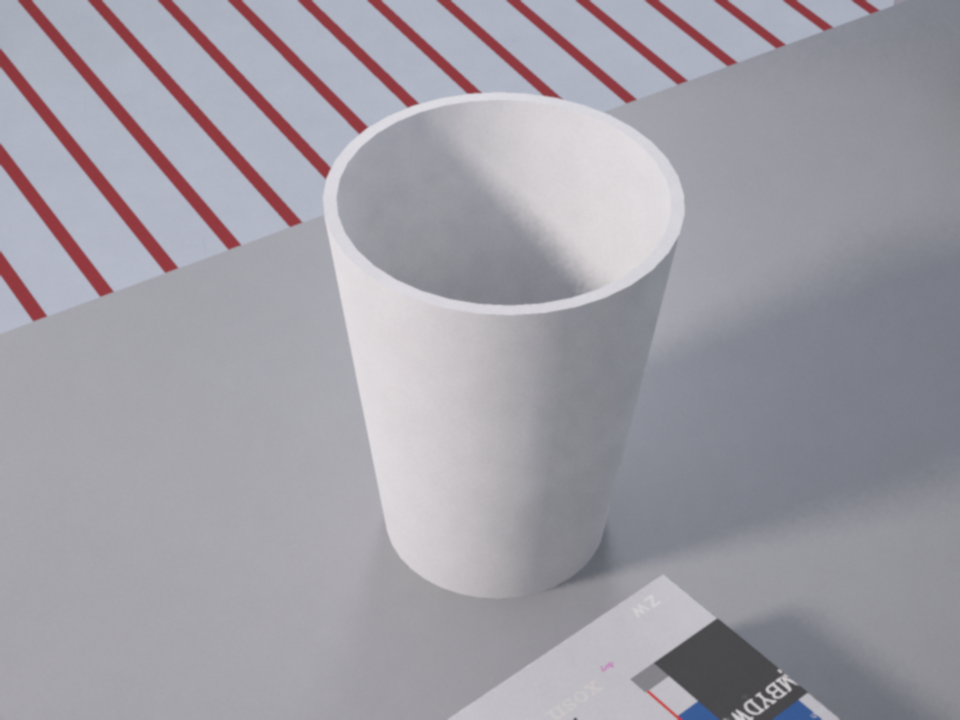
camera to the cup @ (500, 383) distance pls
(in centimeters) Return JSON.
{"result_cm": 44.1}
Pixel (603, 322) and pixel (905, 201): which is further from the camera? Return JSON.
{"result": "pixel (905, 201)"}
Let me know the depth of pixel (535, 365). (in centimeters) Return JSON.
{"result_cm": 43.7}
